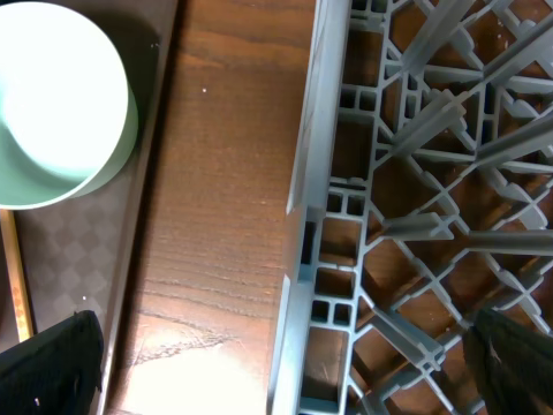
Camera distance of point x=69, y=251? 0.249 m
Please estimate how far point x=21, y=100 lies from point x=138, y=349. 0.186 m
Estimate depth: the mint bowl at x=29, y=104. 0.254 m
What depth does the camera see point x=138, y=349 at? 0.245 m
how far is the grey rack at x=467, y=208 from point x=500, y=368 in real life 0.182 m
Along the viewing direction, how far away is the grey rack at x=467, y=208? 0.244 m
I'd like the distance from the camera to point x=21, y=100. 0.252 m
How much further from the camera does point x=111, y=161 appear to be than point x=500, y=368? 0.135 m
